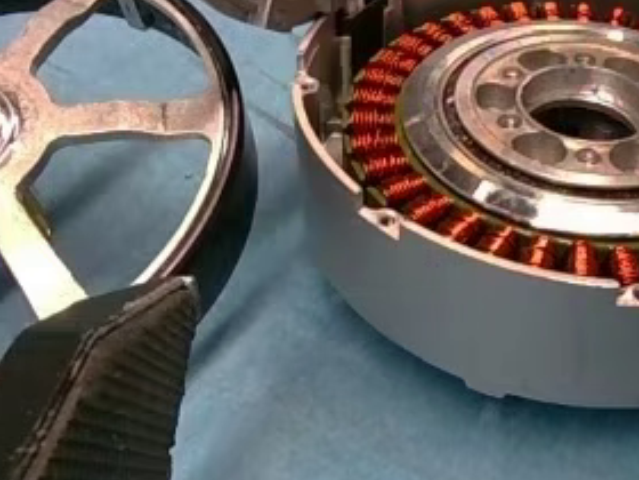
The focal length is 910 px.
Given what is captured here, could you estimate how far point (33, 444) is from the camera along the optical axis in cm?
6.9

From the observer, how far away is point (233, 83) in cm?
14.5

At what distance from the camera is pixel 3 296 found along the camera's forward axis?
15.4cm

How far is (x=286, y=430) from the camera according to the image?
0.132 meters

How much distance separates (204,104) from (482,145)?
1.72 inches

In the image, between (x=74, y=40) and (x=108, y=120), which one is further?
(x=74, y=40)

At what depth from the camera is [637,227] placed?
120mm

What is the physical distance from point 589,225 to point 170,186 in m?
0.084

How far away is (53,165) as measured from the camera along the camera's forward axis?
17.8 centimetres

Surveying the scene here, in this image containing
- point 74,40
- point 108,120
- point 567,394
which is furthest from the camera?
point 74,40

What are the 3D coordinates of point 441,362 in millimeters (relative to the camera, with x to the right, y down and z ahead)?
(17, 17, 124)

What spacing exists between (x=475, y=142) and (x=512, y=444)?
0.045 metres

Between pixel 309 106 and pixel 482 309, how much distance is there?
47 millimetres

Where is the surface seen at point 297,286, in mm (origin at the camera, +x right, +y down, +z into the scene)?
(-3, 8, 153)

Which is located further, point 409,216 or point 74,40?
point 74,40

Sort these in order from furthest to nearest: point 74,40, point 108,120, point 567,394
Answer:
point 74,40 → point 108,120 → point 567,394

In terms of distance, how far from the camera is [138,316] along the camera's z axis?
90mm

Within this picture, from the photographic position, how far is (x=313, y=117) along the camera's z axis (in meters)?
0.143

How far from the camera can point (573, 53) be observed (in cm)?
15.2

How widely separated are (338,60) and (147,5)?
0.112 ft

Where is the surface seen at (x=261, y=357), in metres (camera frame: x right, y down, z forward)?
(-0.009, 0.018, 0.142)

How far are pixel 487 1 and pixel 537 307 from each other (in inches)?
3.32
